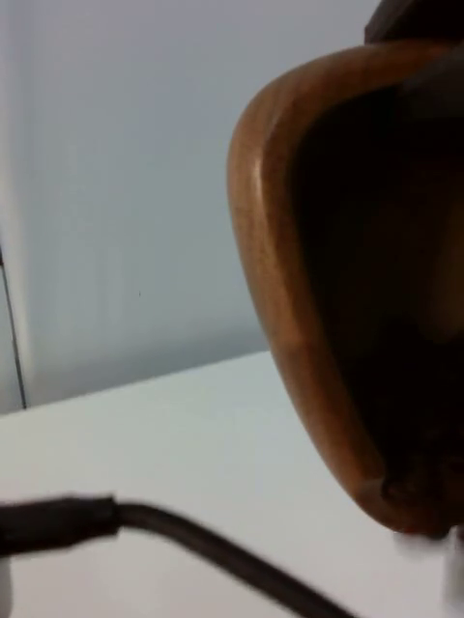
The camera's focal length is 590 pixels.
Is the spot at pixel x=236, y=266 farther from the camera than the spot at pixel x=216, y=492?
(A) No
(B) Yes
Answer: (B)
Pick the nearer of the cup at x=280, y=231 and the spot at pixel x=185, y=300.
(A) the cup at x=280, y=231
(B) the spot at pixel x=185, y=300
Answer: (A)
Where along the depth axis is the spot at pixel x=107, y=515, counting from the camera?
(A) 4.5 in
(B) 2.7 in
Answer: (A)
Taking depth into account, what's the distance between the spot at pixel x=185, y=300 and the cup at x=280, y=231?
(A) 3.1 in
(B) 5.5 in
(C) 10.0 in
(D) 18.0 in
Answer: (D)
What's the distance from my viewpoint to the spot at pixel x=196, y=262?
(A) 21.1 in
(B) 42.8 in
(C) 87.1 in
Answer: (A)
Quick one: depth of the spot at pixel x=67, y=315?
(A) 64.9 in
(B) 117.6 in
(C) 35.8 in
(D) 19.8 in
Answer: (D)
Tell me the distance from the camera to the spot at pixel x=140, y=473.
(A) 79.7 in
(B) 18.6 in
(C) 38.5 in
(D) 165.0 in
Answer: (B)
